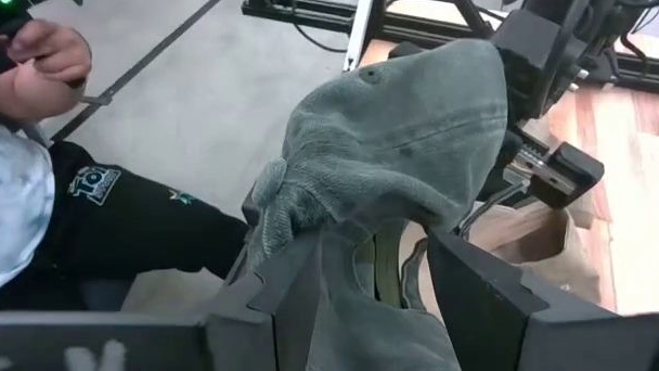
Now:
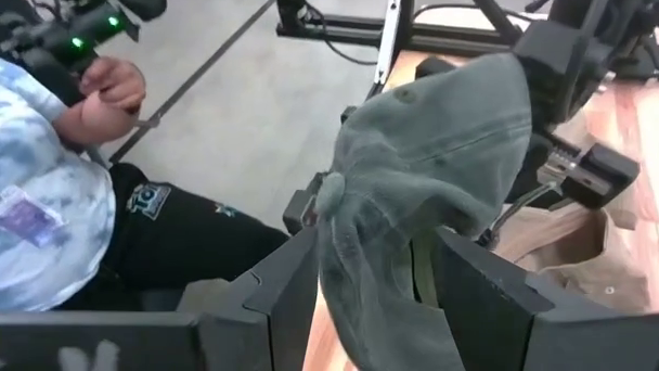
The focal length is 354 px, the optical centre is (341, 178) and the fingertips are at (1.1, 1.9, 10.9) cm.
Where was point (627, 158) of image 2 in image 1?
[593, 159]
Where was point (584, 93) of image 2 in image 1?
[557, 90]
